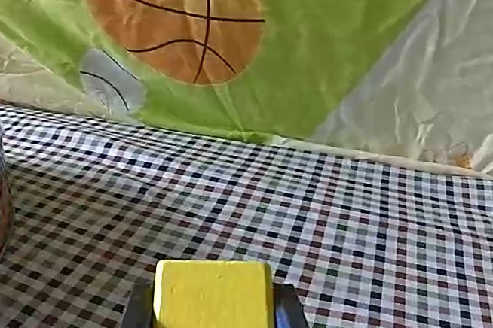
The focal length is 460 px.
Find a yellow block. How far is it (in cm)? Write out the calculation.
Position in the image: (214, 320)
Endpoints: (155, 320), (273, 322)
Apparent size = sqrt((273 - 155)^2 + (322 - 320)^2) = 118 px
Physical size ≈ 2.8 cm
Depth = focal length * physical size / apparent size = 460 * 2.8 / 118 = 10.9 cm
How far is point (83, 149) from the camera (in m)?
0.385
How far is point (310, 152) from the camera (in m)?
0.402
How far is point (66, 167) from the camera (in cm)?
35.9
